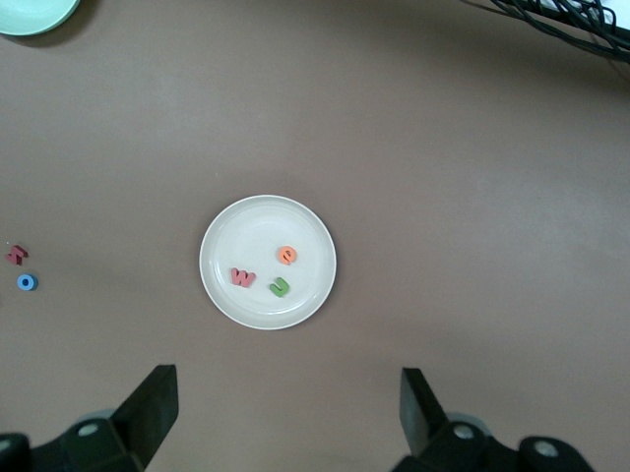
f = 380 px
Prompt: Moving forward 200 mm along where it's aimed, does the hand stay short of the plate near (243, 240)?
A: No
B: Yes
Response: B: Yes

Prompt: The plate near (243, 240), left or right of the fingertips, and how much?
A: left: 96 mm
B: right: 96 mm
Response: A: left: 96 mm

